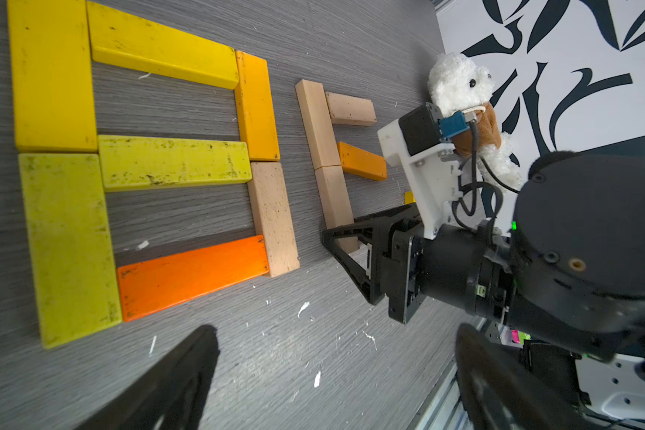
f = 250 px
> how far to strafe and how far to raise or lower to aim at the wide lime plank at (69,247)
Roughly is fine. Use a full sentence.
For a straight-on approach to the wide lime plank at (69,247), shift the end effector 13 centimeters to the left and 1 centimeter up.
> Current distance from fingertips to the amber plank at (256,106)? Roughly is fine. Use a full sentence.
From the end effector fingertips to the amber plank at (256,106) it is 19 centimeters.
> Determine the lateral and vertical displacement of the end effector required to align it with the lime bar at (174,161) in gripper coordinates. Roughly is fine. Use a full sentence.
To center the lime bar at (174,161) on the tool axis, the gripper moves 10 centimeters to the left and 4 centimeters up.
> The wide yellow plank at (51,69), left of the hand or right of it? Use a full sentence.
Measured against the claw, the wide yellow plank at (51,69) lies left.
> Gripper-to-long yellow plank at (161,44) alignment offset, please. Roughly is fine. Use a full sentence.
In the wrist camera view, aligning the jaws with the long yellow plank at (161,44) takes a move of 12 centimeters to the left and 10 centimeters up.
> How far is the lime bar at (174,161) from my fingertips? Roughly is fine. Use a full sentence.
Measured from the fingertips, the lime bar at (174,161) is 15 centimeters away.
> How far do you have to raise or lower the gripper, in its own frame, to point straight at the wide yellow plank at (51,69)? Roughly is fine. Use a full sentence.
The gripper's vertical error to the wide yellow plank at (51,69), expressed in its own frame, is 9 centimeters up.
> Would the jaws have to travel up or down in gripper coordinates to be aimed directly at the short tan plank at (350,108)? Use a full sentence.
In gripper coordinates, pointing straight at the short tan plank at (350,108) requires the gripper to move up.
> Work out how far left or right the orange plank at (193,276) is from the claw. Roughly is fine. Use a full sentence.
The TCP must translate sideways to align with the orange plank at (193,276), by 9 centimeters to the left.
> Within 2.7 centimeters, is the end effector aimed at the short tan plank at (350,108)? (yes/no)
No.
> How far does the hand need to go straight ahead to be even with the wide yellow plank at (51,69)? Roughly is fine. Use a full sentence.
Counting only the direction the gripper points, the wide yellow plank at (51,69) is ahead of the jaw tips by 9 centimeters.
